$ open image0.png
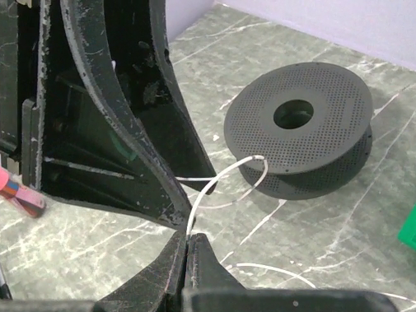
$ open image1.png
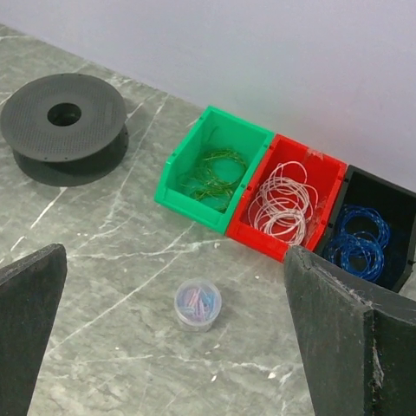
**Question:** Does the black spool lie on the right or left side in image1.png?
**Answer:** left

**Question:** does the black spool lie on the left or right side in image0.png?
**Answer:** right

